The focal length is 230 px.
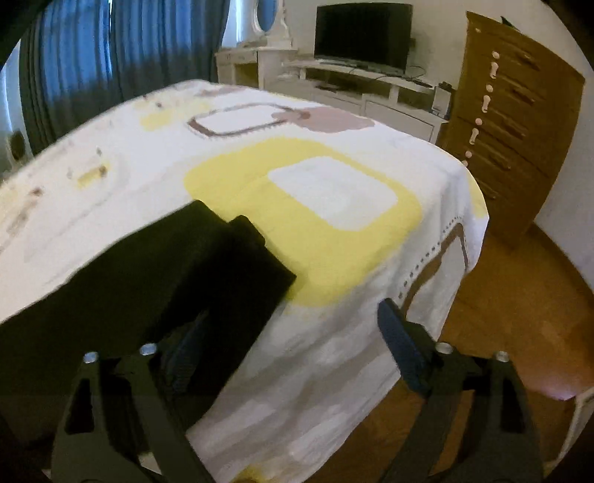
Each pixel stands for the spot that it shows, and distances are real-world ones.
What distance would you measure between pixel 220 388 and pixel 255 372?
0.089 ft

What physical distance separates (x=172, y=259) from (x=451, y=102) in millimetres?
1499

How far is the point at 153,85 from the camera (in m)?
1.924

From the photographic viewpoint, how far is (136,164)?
12.18 inches

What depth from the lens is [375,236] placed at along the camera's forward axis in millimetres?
210

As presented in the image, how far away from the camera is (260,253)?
0.581 feet

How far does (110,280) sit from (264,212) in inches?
6.54

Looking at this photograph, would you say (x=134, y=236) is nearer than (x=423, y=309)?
Yes

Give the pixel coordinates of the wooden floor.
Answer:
(520,315)

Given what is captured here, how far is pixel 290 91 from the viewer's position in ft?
5.431

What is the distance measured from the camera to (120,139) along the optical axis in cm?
42.3

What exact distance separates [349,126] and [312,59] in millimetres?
1742

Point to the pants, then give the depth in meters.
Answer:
[167, 267], 0.164 meters

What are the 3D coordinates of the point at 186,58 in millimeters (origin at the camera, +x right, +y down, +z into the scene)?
(-1404, -2306, 1973)

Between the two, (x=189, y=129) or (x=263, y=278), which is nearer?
(x=263, y=278)

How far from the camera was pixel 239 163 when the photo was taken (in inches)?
11.54

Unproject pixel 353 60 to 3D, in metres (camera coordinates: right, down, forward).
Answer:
(0.406, -1.276, 1.226)

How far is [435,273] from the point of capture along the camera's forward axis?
0.808 feet

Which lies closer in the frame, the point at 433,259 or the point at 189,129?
the point at 433,259
